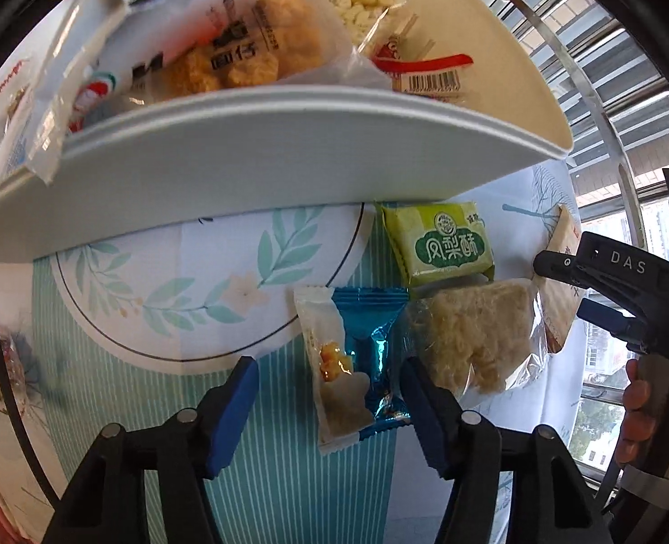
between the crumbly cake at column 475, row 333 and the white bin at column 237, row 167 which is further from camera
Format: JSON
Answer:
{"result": "crumbly cake"}
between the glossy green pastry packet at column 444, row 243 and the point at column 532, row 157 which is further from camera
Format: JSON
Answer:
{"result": "glossy green pastry packet at column 444, row 243"}
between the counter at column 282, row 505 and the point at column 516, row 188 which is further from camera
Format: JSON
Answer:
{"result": "point at column 516, row 188"}
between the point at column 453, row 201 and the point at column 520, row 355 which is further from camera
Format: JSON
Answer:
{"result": "point at column 453, row 201"}
